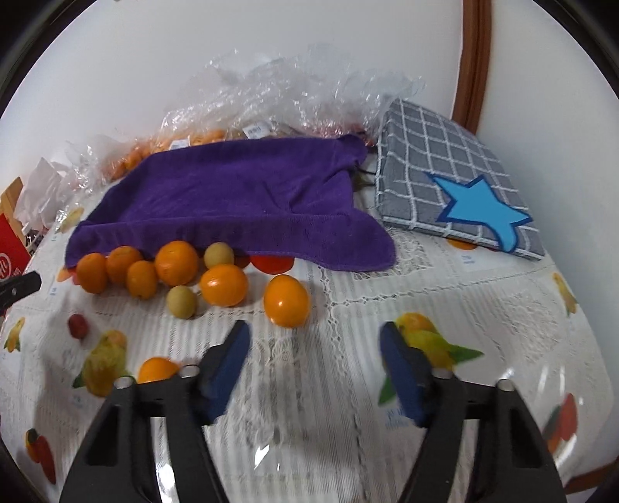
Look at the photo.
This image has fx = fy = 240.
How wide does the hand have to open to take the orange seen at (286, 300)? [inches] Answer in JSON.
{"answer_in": 1.3}
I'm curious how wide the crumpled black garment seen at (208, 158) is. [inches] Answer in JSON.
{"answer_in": null}
